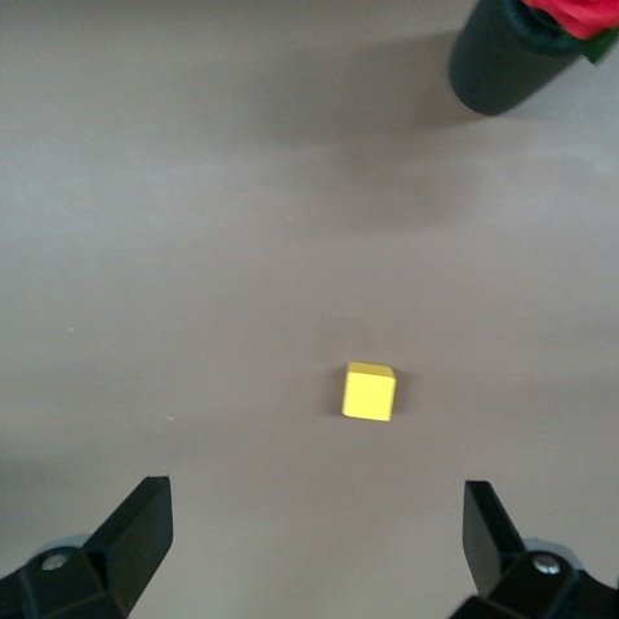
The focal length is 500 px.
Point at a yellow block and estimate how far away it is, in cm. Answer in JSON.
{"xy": [368, 391], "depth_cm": 53.6}
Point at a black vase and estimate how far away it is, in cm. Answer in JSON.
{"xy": [507, 58], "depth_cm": 39.0}
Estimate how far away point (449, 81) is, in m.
0.533
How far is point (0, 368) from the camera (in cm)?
57.5
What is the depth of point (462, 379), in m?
0.584
